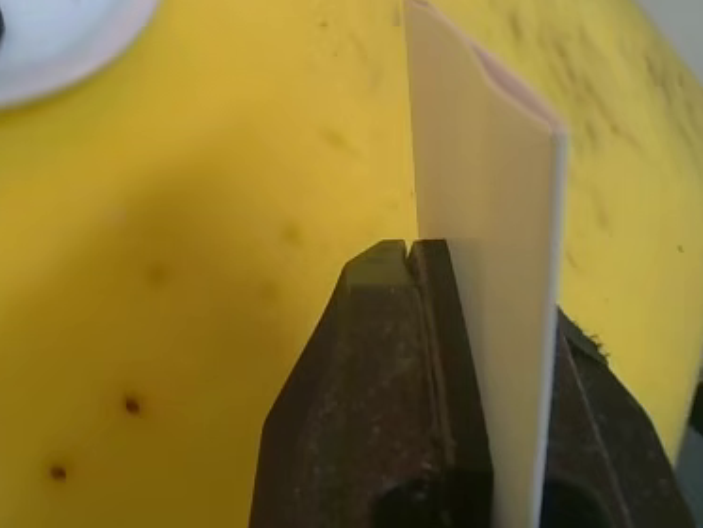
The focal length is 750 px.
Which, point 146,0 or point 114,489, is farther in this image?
point 146,0

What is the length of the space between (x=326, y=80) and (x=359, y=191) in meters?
0.031

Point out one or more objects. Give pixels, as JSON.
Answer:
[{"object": "matchbox", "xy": [489, 302]}]

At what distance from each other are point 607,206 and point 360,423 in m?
0.200

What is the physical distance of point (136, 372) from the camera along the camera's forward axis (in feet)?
0.385

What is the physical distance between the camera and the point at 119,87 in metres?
0.140

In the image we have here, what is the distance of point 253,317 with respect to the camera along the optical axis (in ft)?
0.446

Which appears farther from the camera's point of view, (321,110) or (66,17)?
(321,110)

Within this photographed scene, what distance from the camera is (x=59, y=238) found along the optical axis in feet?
0.389

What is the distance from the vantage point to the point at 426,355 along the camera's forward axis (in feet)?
0.225

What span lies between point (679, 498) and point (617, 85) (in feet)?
0.850

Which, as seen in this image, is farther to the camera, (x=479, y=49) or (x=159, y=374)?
(x=159, y=374)

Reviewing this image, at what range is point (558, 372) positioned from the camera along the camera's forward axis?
2.67 inches

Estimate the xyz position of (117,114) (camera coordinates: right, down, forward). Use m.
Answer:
(-0.043, -0.028, 0.137)

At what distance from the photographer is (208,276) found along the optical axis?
13.3 cm

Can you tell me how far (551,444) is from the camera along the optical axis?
2.44 inches

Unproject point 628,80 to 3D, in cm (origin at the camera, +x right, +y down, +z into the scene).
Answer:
(11.5, -7.6, 30.0)
